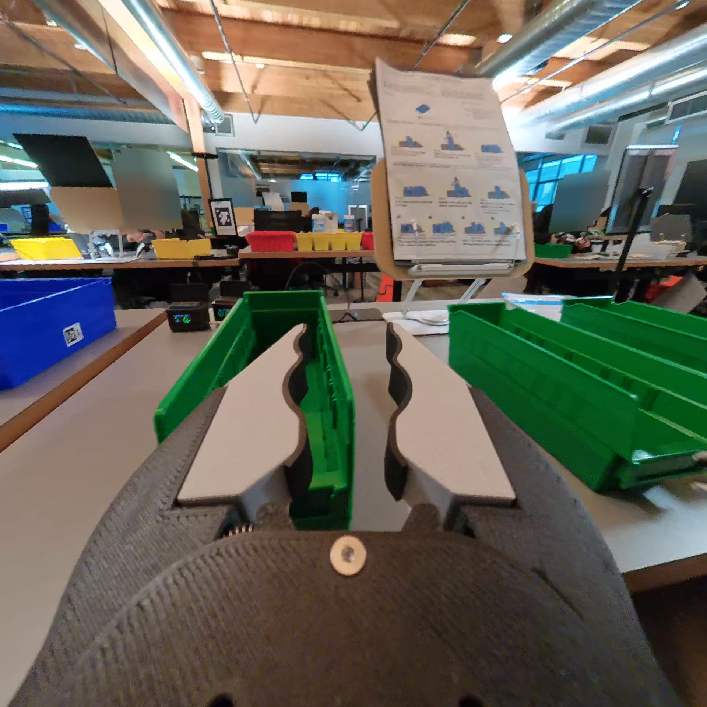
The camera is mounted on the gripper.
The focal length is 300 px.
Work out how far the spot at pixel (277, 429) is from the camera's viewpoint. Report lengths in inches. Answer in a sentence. The camera is separated from the spot at pixel (277, 429) by 3.1 inches.
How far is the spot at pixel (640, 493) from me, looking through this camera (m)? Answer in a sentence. Seen from the camera, the spot at pixel (640, 493) lies at a depth of 0.265 meters.
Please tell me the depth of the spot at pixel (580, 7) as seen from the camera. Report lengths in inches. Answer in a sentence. Looking through the camera, the spot at pixel (580, 7) is about 101.6 inches away.
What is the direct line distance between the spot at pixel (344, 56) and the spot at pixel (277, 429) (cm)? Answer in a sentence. The estimated distance from the spot at pixel (277, 429) to the spot at pixel (344, 56) is 629.7 centimeters.
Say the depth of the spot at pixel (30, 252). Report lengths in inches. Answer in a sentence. The spot at pixel (30, 252) is at a depth of 65.4 inches.
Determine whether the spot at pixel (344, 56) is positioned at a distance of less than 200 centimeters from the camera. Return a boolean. false
